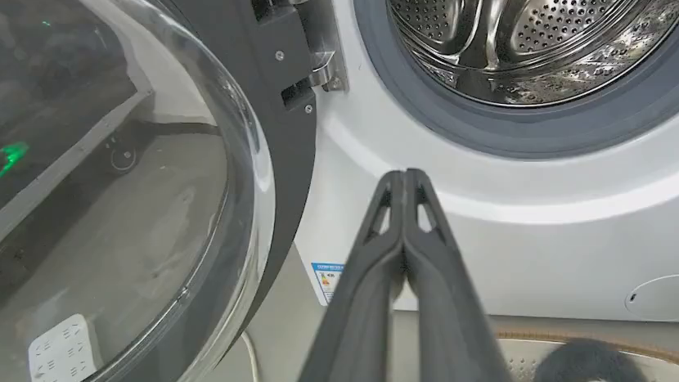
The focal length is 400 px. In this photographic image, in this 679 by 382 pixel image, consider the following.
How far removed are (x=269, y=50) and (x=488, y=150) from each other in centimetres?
25.0

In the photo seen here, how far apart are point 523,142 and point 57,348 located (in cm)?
45.2

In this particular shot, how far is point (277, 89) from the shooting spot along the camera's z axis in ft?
1.14

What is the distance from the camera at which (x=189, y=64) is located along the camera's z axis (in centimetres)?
22.6

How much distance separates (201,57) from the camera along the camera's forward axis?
0.728 feet

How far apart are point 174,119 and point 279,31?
0.373 ft

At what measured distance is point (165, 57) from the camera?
0.751 ft

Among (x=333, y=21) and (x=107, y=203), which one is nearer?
(x=107, y=203)

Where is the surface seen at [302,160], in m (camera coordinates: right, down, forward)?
(-0.034, -0.029, 0.390)

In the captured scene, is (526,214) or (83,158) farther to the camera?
(526,214)

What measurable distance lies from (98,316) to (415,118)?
13.10 inches

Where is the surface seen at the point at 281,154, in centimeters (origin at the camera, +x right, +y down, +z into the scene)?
(-5.0, -3.3, 36.7)

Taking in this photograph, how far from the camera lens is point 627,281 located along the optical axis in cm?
47.7

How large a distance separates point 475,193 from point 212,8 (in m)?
0.33

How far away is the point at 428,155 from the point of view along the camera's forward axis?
0.45m

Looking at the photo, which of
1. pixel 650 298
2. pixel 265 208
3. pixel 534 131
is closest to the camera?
pixel 265 208

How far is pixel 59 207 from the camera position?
292 mm

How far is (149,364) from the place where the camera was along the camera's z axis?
0.34 meters

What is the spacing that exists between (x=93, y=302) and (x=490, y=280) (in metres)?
0.44

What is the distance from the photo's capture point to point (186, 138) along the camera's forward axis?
295mm

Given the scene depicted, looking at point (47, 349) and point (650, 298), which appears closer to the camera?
point (47, 349)

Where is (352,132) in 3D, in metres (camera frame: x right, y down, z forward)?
(0.016, -0.067, 0.460)

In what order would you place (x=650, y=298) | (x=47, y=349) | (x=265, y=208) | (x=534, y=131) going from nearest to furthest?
(x=265, y=208) → (x=47, y=349) → (x=534, y=131) → (x=650, y=298)
